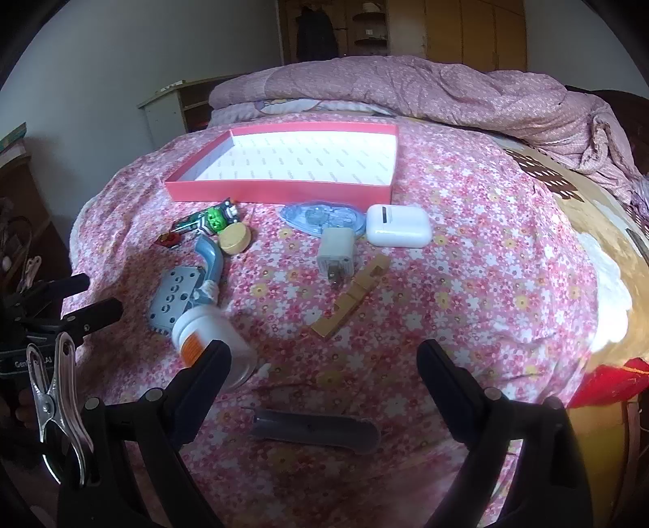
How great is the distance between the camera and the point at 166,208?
0.911ft

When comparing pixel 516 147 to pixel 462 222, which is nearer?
pixel 462 222

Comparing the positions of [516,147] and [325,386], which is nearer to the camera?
[325,386]

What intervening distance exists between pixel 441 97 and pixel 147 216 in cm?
78.7

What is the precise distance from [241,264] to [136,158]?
5.410ft

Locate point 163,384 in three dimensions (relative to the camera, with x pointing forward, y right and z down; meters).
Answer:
(0.137, -0.114, 0.079)

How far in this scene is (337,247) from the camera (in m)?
0.174

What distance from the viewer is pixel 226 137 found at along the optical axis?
1.160 ft

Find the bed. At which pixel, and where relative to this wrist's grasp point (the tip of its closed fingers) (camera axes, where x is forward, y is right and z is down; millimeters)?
[466, 284], offset (38, 106, -28)

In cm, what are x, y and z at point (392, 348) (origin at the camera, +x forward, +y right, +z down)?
(14.7, 4.2, 4.7)

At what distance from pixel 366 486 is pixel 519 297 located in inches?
6.59

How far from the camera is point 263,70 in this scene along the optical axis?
86.56 inches

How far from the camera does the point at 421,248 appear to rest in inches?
7.64

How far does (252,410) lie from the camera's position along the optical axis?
0.127 meters

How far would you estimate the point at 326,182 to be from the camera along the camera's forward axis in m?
0.207

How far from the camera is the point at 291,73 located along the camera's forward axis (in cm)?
67.2

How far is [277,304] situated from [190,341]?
0.232 feet

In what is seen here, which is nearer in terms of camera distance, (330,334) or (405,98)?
(330,334)
